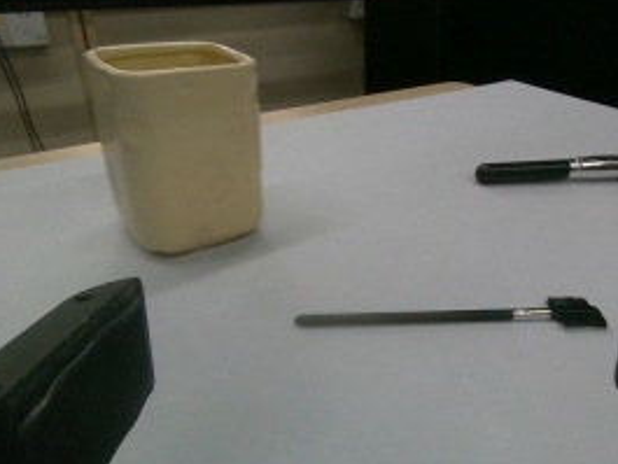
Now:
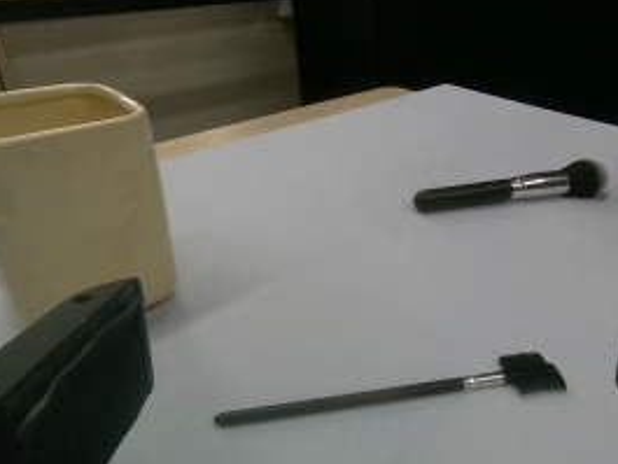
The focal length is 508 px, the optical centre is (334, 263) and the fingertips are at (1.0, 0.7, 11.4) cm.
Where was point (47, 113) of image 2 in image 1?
[169, 65]
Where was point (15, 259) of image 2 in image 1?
[141, 178]
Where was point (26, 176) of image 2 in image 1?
[162, 104]
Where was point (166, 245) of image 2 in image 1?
[258, 184]
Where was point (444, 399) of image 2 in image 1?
[494, 325]
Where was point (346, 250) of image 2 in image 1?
[410, 208]
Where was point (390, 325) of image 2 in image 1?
[449, 266]
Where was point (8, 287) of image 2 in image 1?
[131, 204]
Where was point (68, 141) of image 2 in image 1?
[197, 79]
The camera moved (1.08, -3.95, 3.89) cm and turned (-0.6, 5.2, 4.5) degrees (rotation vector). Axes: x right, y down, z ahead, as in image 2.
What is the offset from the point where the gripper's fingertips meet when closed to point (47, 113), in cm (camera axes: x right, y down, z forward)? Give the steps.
Match in image 1: (169, 65)
Lens distortion: small
With the camera's turn undone = (169, 65) rotated by (0.6, -5.2, -4.5) degrees = (99, 68)
Parallax in x = 99 - 47 = 52 px
Pixels from centre = 99 - 334 = -235 px
Depth = (focal length × move right - pixels from centre × move ahead) / parallax = (508 × 1.08 - (-235) × 3.89) / 52 = (548.64 - (-914.15)) / 52 = 1462.79 / 52 = 28.1 cm
Right of the camera ≈ -16.0 cm
Down from the camera ≈ -8.4 cm
Offset = (right, down, depth) - fingertips = (-16.0, -8.4, 28.1) - (1.0, 0.7, 11.4) = (-17.0, -9.1, 16.7) cm
Would closing now pinch that exact spot? no
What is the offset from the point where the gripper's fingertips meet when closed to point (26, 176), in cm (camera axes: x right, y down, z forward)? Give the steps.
Match in image 1: (162, 104)
Lens distortion: small
With the camera's turn undone = (162, 104) rotated by (0.6, -5.2, -4.5) degrees = (95, 109)
Parallax in x = 95 - 26 = 69 px
Pixels from centre = 95 - 334 = -239 px
Depth = (focal length × move right - pixels from centre × move ahead) / parallax = (508 × 1.08 - (-239) × 3.89) / 69 = (548.64 - (-929.71)) / 69 = 1478.35 / 69 = 21.4 cm
Right of the camera = (x - centre x) × depth / focal length = (26 - 334) × 21.4 / 508 = -13.0 cm
Down from the camera = (y - centre y) × depth / focal length = (176 - 263) × 21.4 / 508 = -3.7 cm
Offset = (right, down, depth) - fingertips = (-13.0, -3.7, 21.4) - (1.0, 0.7, 11.4) = (-14.0, -4.4, 10.0) cm
Would closing now pinch that exact spot? no
